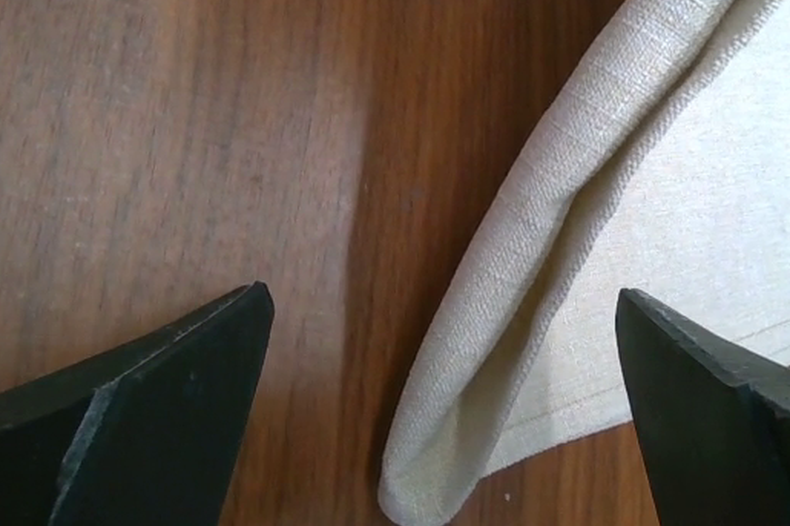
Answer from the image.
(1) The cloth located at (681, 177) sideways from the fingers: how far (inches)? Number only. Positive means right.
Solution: 3.6
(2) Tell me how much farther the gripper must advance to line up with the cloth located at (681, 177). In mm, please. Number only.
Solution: 84
